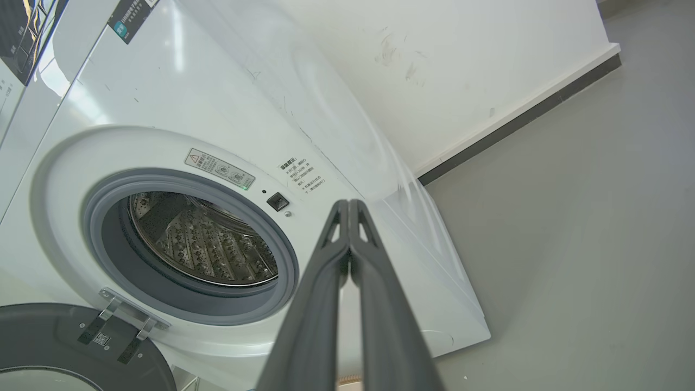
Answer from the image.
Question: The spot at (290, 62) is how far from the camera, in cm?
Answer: 39.2

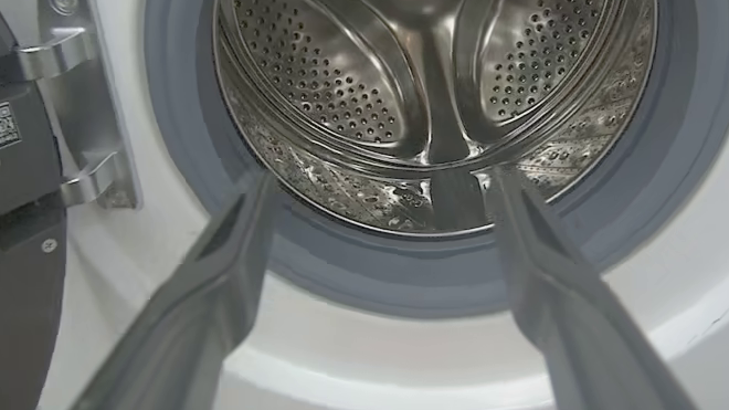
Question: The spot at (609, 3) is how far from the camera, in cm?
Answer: 64.5

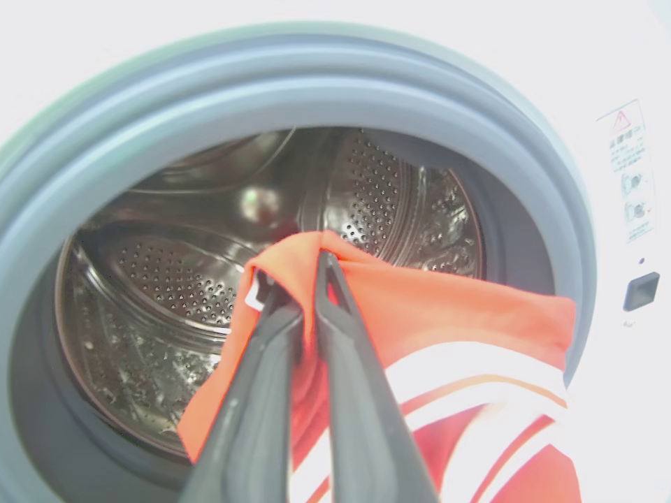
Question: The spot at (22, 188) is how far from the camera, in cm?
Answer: 10.2

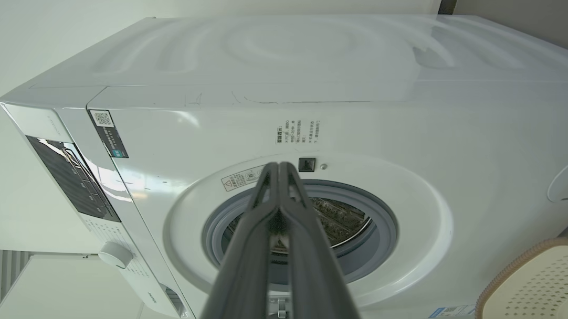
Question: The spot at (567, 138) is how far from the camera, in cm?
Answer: 30.7

